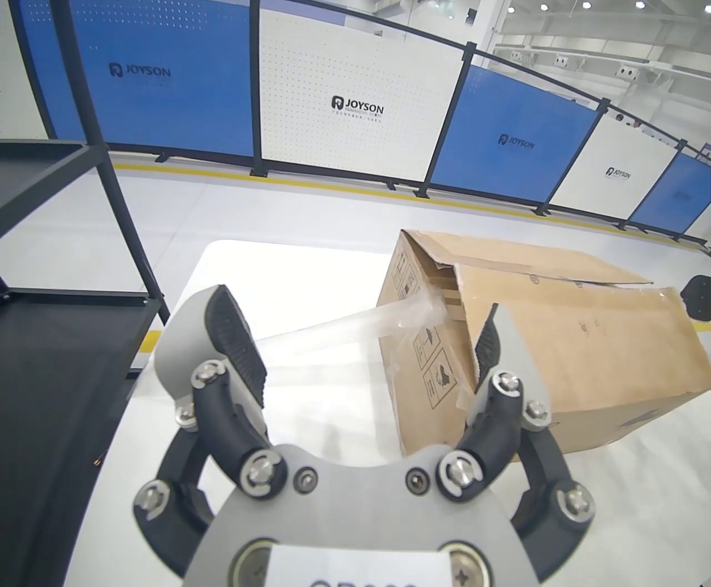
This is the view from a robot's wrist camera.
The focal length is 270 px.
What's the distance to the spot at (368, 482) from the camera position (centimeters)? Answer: The depth is 5.8 centimeters.
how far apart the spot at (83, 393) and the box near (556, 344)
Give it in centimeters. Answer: ~71.2 centimeters
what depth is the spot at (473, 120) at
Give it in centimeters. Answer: Maybe 218.3 centimeters.
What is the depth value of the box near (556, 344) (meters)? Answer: Roughly 0.217 meters from the viewpoint.
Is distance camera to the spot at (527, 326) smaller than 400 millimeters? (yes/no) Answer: yes
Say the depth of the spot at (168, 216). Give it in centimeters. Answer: It's 153.7 centimeters away.
